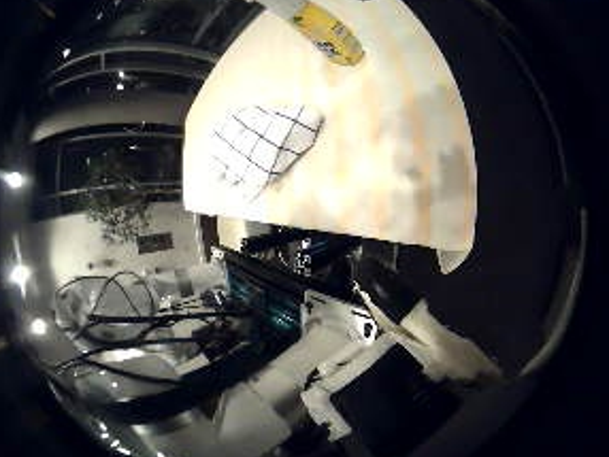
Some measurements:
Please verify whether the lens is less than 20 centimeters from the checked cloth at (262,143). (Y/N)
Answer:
N
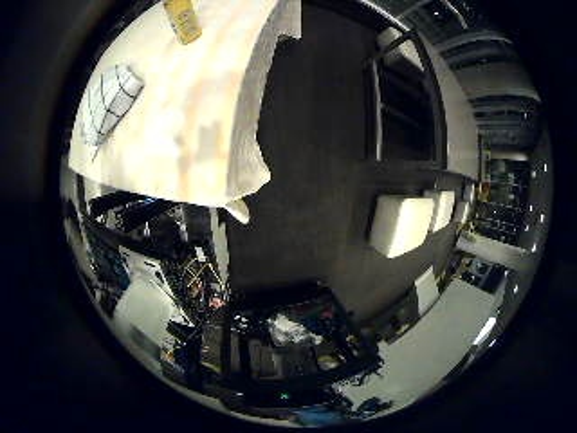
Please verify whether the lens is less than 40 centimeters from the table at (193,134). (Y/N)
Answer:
Y
